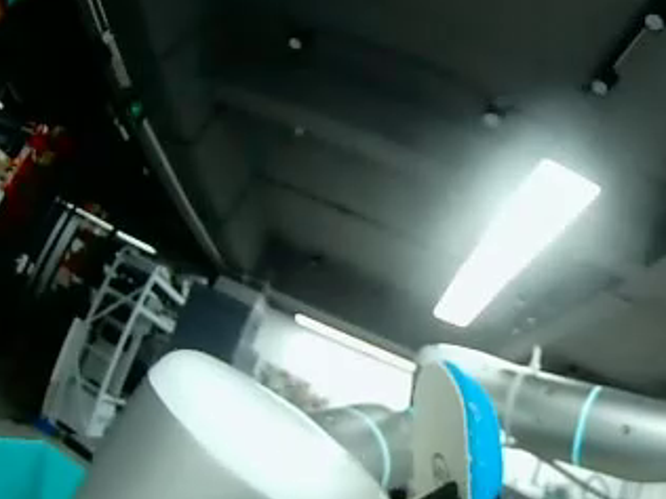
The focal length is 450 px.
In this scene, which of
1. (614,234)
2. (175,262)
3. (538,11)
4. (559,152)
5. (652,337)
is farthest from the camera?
(175,262)

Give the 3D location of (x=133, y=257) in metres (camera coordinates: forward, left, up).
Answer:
(4.114, 1.997, 0.005)

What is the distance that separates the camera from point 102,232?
4.090 m

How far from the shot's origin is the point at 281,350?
196.86 inches

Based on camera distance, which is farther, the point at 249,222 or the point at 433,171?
the point at 249,222

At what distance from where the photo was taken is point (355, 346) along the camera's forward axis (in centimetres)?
498.5

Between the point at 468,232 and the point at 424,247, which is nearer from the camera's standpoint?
the point at 468,232

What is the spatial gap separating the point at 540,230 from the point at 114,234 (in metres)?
3.865

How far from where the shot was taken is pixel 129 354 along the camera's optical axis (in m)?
3.789

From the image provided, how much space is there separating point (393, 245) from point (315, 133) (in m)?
1.252

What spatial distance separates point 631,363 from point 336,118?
333.4 cm

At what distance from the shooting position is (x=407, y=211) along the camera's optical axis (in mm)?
3231

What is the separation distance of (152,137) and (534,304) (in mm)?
3378

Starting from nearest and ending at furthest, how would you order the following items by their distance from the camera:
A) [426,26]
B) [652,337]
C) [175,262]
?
[426,26] < [652,337] < [175,262]

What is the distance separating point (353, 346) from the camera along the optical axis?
196.42 inches

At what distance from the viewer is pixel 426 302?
170.83 inches

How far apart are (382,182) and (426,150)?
0.503m

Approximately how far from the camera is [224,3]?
7.665 feet

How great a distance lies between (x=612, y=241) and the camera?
2383 mm

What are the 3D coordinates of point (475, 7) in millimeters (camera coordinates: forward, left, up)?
(1707, -525, 1100)

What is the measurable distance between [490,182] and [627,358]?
2.326m

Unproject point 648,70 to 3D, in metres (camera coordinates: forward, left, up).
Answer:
(1.447, -1.233, 0.846)

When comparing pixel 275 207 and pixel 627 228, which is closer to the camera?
pixel 627 228
